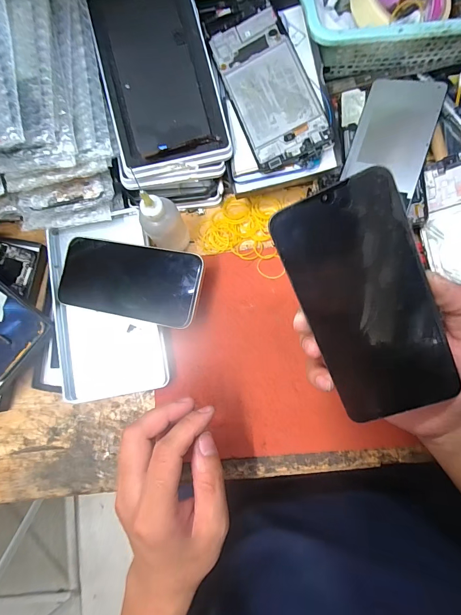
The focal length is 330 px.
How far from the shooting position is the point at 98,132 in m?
0.281

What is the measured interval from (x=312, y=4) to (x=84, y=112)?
223 mm

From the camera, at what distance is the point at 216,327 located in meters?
0.338

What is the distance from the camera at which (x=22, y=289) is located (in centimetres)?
34.3

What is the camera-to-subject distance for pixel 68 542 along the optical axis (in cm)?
95.3

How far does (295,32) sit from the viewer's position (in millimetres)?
324

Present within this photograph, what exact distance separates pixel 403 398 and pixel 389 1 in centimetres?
39.2

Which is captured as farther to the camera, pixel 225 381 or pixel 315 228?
pixel 225 381

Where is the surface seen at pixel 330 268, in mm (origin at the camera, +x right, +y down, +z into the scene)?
(63, -25, 208)

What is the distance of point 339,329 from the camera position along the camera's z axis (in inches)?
8.57

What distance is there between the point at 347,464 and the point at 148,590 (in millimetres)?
194

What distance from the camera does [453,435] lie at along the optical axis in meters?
0.245

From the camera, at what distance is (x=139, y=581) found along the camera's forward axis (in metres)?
0.244

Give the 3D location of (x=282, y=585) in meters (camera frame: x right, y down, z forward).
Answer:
(0.044, 0.234, 0.280)

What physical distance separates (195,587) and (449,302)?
0.267 metres

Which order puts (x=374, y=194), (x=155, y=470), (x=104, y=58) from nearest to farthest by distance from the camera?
(x=374, y=194), (x=155, y=470), (x=104, y=58)

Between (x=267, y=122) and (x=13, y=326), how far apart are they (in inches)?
12.32

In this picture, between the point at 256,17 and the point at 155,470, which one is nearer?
the point at 155,470

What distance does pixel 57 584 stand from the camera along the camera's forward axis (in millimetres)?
951

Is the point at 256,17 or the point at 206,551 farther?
the point at 256,17

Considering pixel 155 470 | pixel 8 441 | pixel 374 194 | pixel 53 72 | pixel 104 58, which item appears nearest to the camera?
pixel 374 194

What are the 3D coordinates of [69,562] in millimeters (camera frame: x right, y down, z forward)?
(-457, 727, 945)

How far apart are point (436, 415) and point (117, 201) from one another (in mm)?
337
